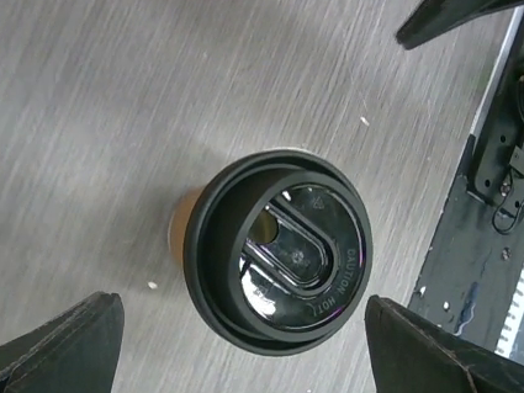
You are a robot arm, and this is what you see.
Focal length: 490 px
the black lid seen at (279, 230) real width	8.0 centimeters
